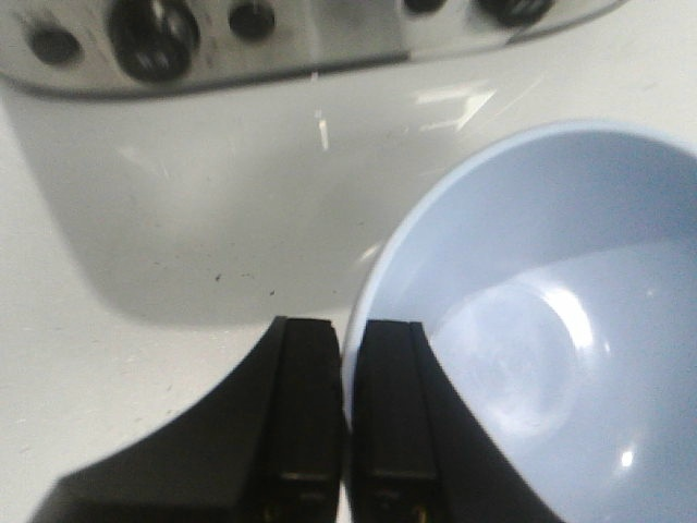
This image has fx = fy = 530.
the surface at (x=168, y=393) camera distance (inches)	8
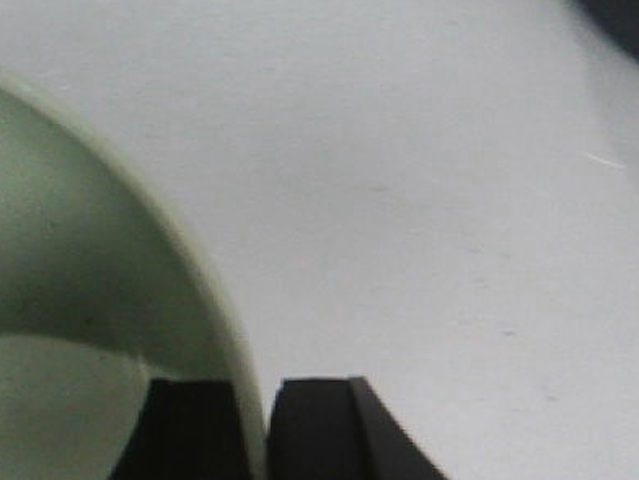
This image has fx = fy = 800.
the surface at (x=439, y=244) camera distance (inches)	12
